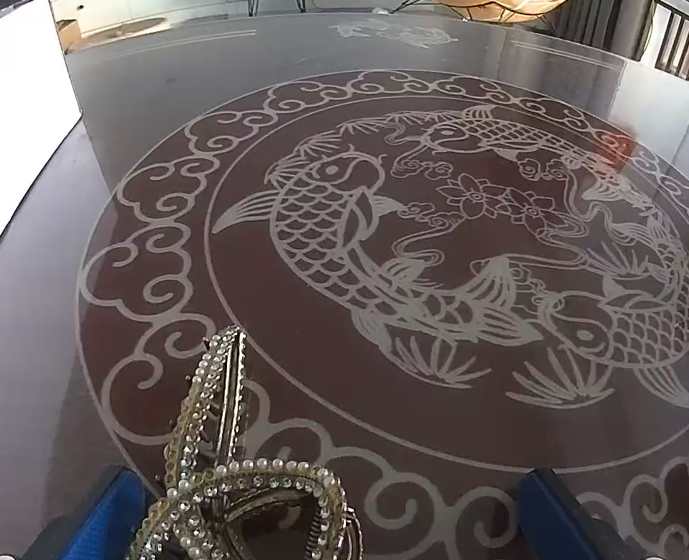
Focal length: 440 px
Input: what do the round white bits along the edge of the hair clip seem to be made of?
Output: they look like small faux pearls, probably plastic.
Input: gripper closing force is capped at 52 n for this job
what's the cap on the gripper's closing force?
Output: it's capped at 52 n.
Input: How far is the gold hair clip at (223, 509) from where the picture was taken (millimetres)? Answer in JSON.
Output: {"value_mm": 92}
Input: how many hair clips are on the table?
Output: just one
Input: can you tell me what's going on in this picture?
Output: a gold, beaded hair clip sits between the blue-tipped fingers of a gripper, on a shiny dark table decorated with a round design of fish, flowers and swirls.
